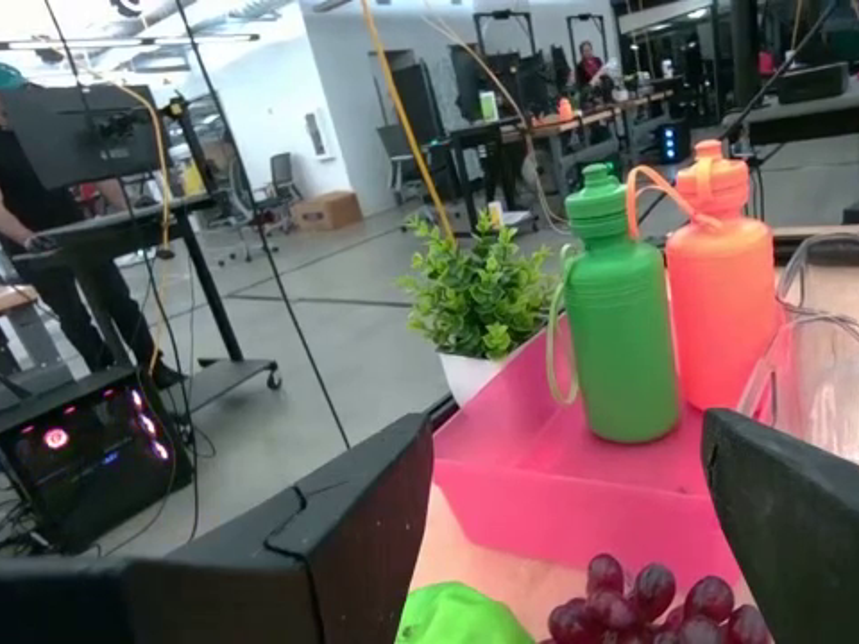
Question: Would you say the green bottle at pixel (x=611, y=288) or the pink tray at pixel (x=561, y=494) is closer to the gripper's fingertips?
Answer: the pink tray

Question: Right or left — which way should the gripper go to line up with the orange bottle at pixel (x=718, y=258)?
Answer: right

Question: Toward the small leafy plant at pixel (x=480, y=287): must the orange bottle at pixel (x=718, y=258) shift left or right in the frame?
Answer: left

